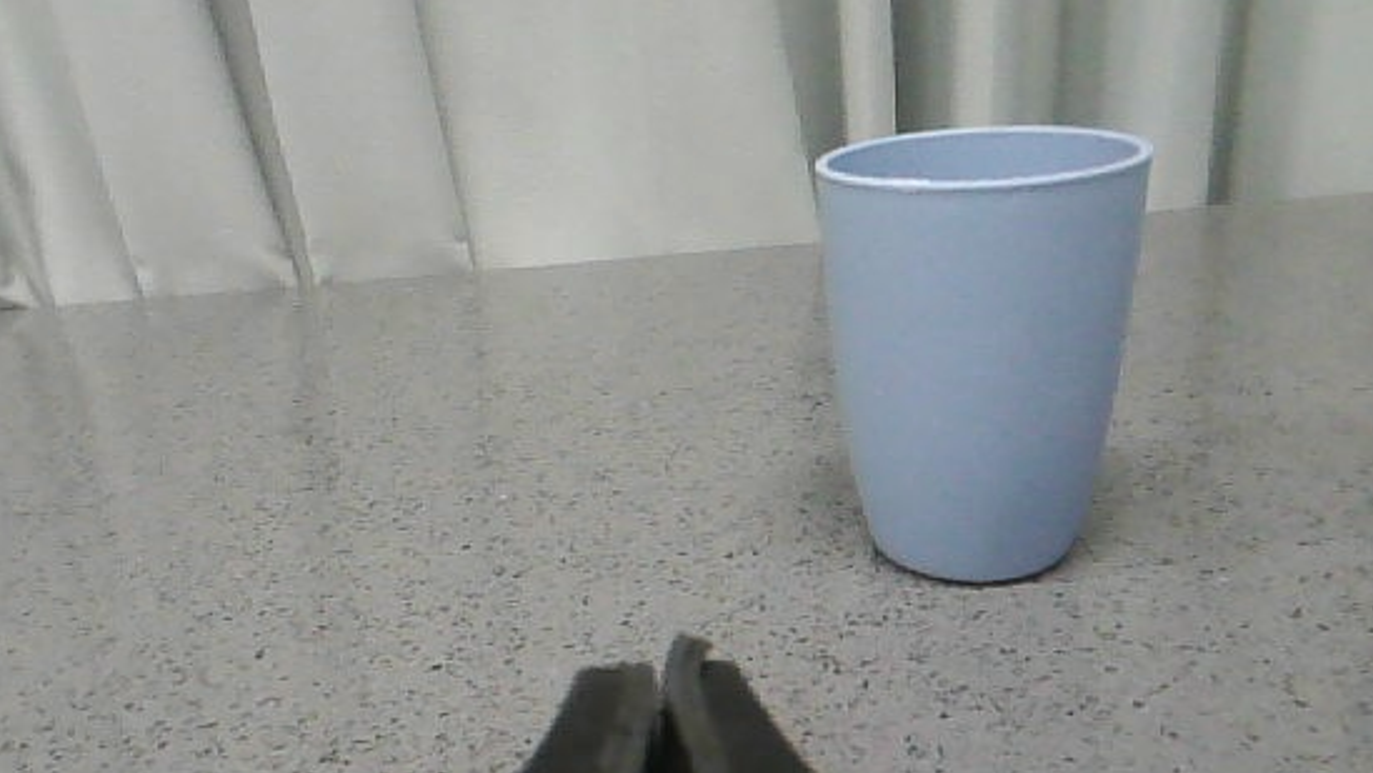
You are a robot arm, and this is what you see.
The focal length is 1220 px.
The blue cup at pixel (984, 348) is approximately 6.8 cm in width.
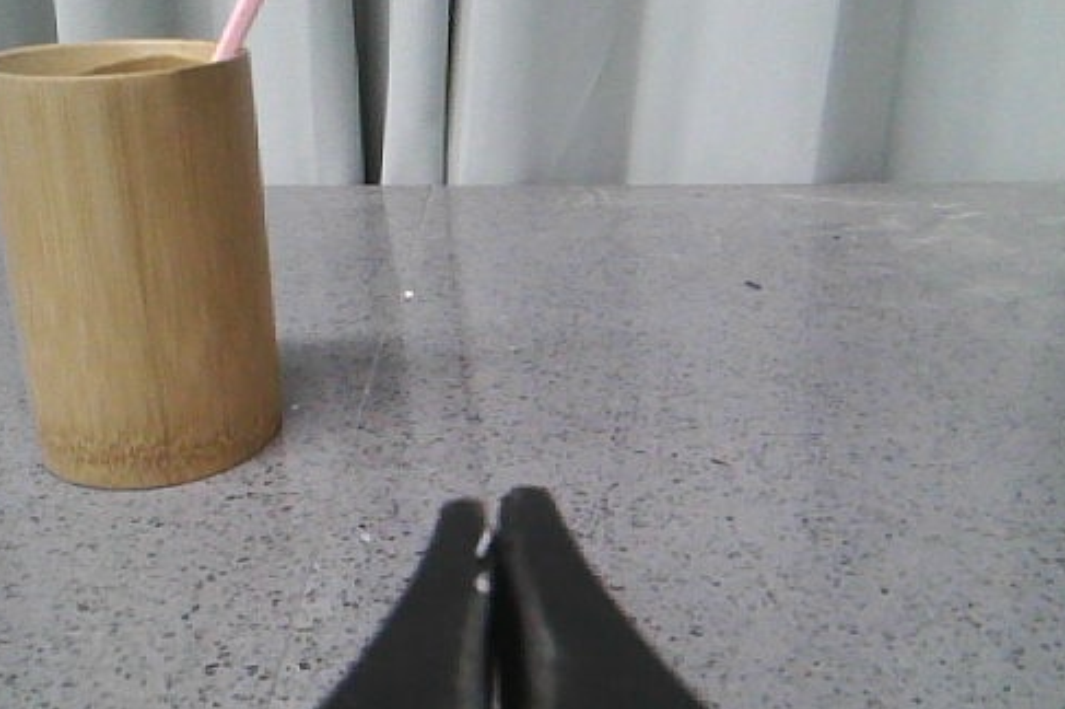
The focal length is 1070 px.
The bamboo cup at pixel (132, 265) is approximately 7.4 cm in width.
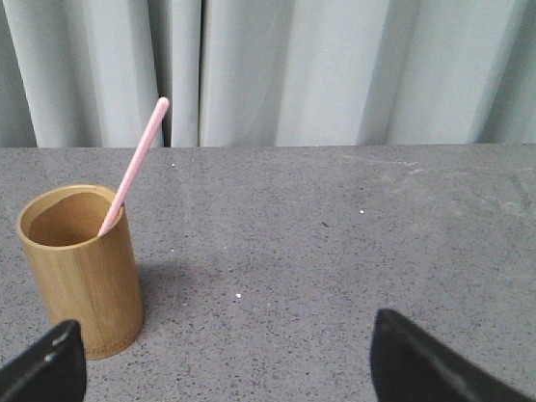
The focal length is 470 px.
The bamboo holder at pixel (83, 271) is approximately 7.4 cm in width.
